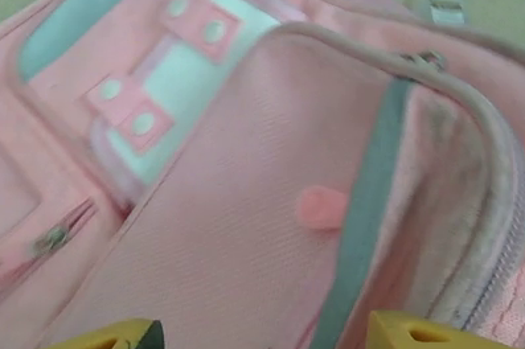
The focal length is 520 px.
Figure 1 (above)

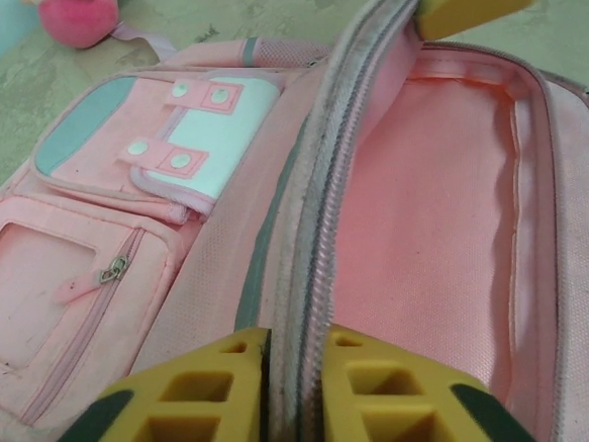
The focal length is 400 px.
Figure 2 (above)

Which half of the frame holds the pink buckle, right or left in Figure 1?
left

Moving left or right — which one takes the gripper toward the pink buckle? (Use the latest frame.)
left

